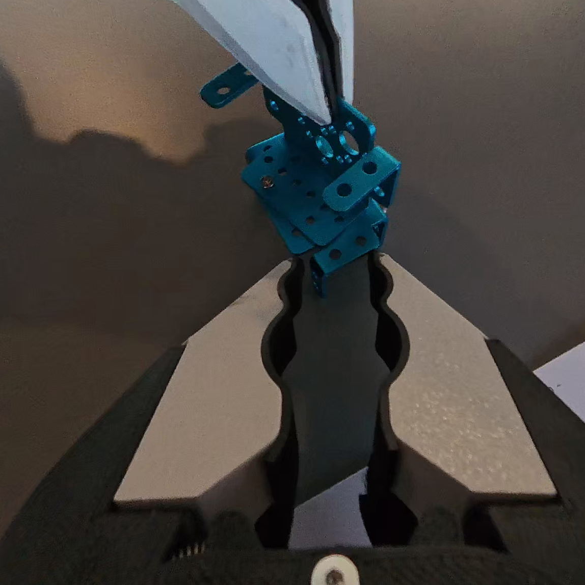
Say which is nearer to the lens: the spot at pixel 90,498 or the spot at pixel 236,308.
The spot at pixel 90,498.
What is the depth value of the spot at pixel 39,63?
Roughly 21.4 cm.
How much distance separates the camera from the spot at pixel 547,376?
Roughly 13.9 cm.
